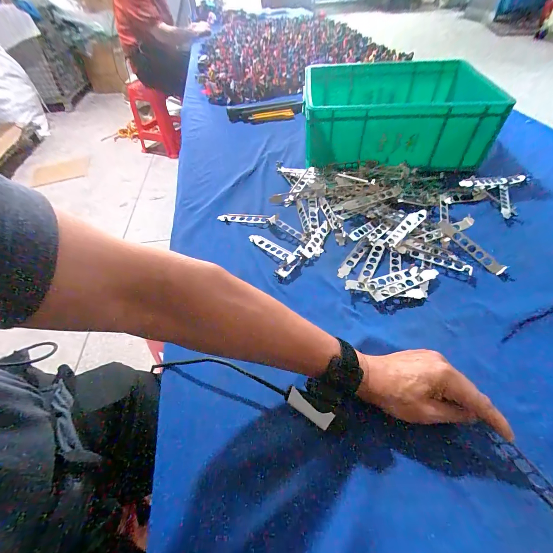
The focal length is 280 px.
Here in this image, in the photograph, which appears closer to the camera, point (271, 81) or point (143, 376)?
point (143, 376)

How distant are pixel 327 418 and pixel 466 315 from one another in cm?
26.2

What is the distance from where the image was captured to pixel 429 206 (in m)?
0.554

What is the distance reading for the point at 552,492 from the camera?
0.261 metres

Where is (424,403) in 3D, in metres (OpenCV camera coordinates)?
(0.146, 0.126, 0.280)

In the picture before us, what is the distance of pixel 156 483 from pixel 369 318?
13.17 inches

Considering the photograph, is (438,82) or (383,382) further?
(438,82)

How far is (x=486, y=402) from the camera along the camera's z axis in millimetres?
273

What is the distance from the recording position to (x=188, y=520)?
11.84 inches

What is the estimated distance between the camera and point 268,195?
0.614m

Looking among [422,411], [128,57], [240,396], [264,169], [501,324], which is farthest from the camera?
[128,57]

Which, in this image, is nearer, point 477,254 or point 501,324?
point 501,324

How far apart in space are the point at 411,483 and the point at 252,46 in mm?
1666

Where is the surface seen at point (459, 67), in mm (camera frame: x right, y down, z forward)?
(468, -536, 724)

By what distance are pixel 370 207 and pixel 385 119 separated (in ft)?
0.630

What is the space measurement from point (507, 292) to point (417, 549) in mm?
358

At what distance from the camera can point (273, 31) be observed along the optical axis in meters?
1.291

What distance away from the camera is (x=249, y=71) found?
1.132m

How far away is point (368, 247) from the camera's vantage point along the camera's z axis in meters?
0.501

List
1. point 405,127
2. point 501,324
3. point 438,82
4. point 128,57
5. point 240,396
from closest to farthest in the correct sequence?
point 240,396 < point 501,324 < point 405,127 < point 438,82 < point 128,57

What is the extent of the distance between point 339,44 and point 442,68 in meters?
0.863

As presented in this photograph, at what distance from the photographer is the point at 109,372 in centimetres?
45.2

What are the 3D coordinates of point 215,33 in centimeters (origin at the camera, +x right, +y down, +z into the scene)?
(-31.4, -124.1, 144.2)
